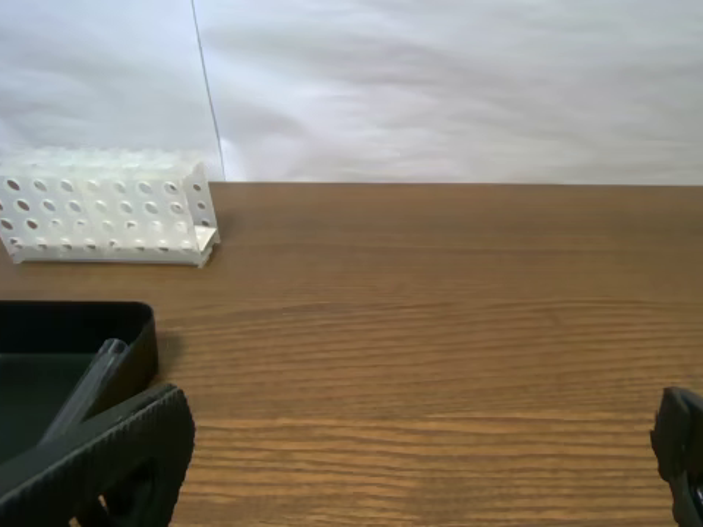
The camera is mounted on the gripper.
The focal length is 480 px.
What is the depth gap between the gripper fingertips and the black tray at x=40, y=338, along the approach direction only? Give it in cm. 19.4 centimetres
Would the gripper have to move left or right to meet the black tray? left
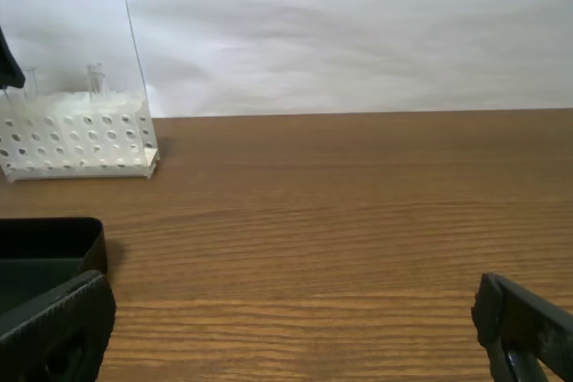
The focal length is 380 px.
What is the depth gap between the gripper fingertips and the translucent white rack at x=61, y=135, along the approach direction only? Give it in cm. 33.6 centimetres
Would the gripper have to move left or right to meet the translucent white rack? left
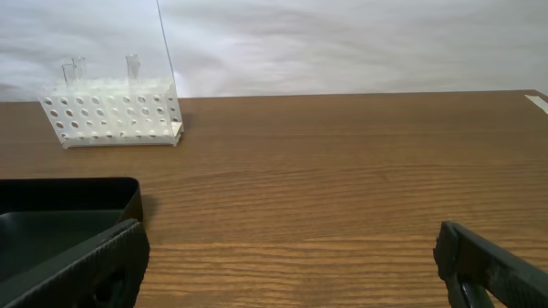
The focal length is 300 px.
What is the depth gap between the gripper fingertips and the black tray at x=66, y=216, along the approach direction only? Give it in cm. 18.4 centimetres
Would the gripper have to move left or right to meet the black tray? left
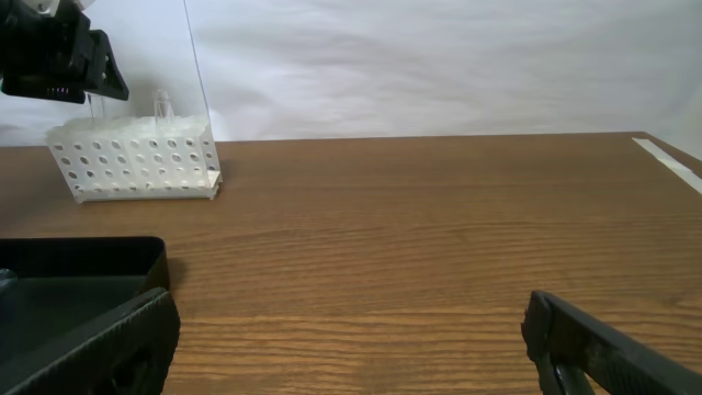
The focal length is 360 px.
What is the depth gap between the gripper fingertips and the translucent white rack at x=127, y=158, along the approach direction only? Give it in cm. 33.6 centimetres
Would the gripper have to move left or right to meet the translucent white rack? left
